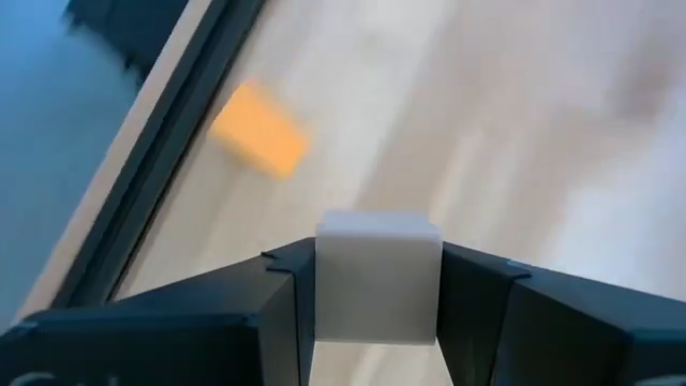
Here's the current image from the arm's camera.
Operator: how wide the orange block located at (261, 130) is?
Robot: 6 centimetres
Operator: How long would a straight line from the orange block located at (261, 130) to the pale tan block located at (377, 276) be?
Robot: 13 centimetres
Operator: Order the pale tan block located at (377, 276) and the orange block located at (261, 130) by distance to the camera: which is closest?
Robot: the pale tan block
